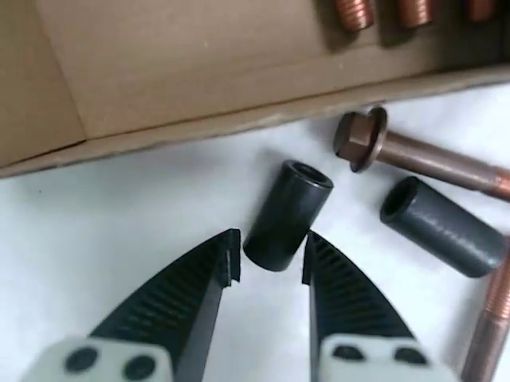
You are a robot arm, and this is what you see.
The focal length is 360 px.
width of the black sleeve ... 2cm
measured depth of the black sleeve ... 12cm
longest side of the black sleeve ... 4cm
distance from camera to the copper bolt ... 11cm
